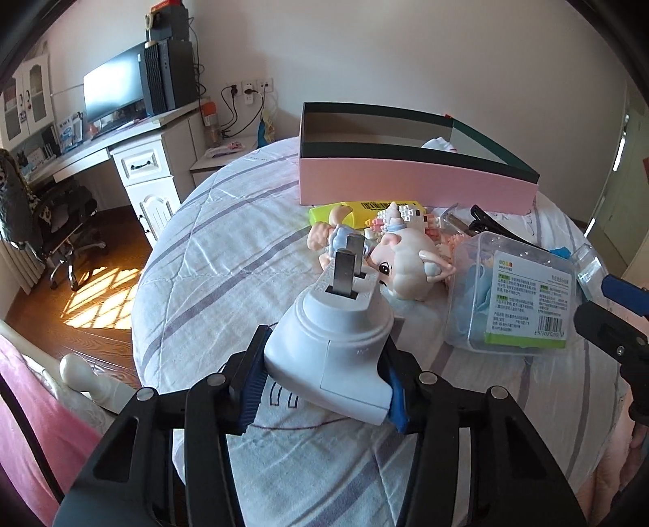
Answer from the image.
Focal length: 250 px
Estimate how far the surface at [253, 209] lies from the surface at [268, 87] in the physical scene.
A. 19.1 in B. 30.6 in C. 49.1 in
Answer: C.
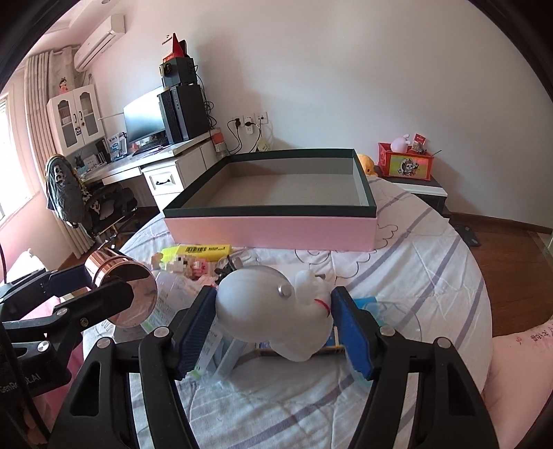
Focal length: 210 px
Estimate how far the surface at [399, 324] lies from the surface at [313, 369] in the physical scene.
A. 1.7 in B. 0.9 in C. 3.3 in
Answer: C.
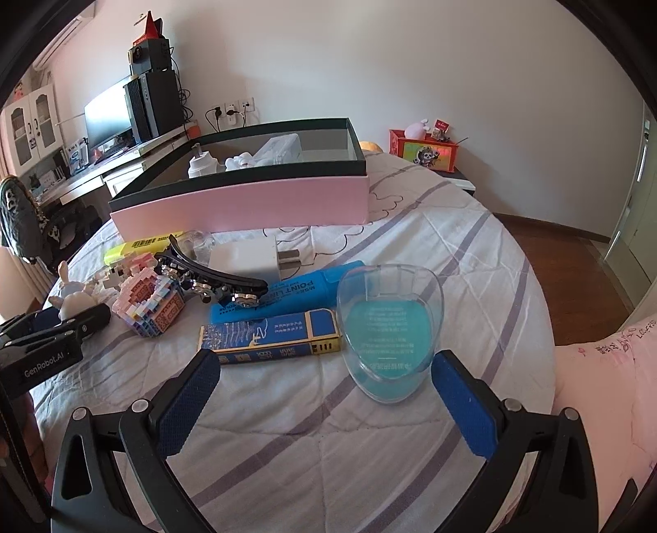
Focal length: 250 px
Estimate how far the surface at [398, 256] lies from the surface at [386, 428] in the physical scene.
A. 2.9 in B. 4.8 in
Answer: B.
